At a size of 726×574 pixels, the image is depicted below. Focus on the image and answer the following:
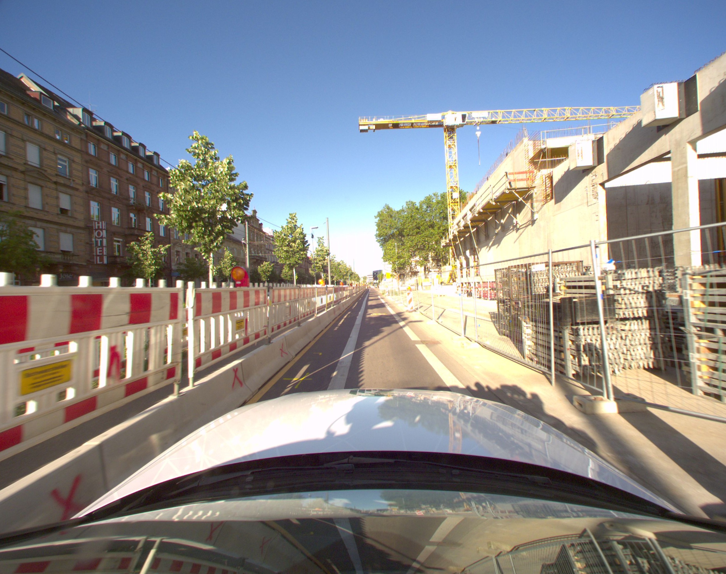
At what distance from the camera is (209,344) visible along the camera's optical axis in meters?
3.19

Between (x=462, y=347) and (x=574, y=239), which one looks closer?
(x=462, y=347)

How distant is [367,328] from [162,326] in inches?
309

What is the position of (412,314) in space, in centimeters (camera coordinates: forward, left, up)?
(1440, -234, -153)

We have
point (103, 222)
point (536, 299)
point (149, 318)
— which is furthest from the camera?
point (103, 222)

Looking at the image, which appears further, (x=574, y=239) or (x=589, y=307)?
(x=574, y=239)

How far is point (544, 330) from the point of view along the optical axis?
15.7 ft

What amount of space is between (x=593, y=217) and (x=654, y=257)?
6.31m

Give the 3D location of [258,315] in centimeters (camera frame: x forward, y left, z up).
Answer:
(465, 187, -51)

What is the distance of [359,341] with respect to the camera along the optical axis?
7.69 m

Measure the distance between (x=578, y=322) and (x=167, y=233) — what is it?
49.1 meters

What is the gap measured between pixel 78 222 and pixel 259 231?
4507cm

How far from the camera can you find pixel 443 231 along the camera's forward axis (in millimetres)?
62784

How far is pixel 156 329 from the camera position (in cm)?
241

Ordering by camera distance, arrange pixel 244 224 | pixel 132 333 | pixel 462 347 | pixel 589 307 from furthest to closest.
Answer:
pixel 244 224 > pixel 462 347 > pixel 589 307 > pixel 132 333

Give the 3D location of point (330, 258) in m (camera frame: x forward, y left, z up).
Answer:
(33.21, 4.64, 3.21)

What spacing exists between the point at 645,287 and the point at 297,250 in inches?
666

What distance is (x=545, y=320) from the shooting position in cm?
494

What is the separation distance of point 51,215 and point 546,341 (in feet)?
130

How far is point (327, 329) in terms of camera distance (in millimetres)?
9854

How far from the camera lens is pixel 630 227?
15481mm

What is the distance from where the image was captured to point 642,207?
15.4 m

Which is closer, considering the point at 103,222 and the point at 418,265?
the point at 103,222
